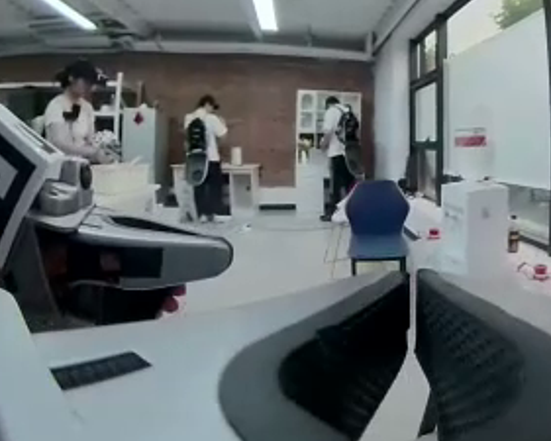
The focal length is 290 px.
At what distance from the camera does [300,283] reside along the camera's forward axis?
2.631 meters

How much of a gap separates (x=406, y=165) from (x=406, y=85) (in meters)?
1.196

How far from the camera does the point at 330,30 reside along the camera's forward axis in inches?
162.92

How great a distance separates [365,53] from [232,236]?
135.74 inches

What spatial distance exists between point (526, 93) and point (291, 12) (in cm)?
350.7

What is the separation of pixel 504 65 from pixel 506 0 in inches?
23.00

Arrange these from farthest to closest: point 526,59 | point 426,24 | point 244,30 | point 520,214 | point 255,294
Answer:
point 244,30 > point 426,24 > point 255,294 > point 520,214 > point 526,59

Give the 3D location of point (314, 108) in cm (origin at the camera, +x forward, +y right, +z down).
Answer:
(465.9, 55.2, -177.3)

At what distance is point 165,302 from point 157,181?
15.965 feet

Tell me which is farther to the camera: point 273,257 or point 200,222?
point 200,222

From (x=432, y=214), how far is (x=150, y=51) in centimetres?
510.4

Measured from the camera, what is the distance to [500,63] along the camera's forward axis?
1631 mm

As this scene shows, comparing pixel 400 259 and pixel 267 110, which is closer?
pixel 400 259

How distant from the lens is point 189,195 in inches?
176.35

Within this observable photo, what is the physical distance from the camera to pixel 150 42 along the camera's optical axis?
459.0cm

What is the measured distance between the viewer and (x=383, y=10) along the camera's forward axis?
318.8cm

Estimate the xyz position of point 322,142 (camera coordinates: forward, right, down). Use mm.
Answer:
(4308, 642, -1123)

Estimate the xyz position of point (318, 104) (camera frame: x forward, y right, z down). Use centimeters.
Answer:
(463.3, 61.1, -183.8)

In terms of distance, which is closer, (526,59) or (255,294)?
(526,59)

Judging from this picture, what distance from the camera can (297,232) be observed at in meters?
3.977

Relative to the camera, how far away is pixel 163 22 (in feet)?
14.463

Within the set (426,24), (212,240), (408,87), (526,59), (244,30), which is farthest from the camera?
(244,30)

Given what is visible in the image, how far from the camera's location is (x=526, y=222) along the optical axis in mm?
1693
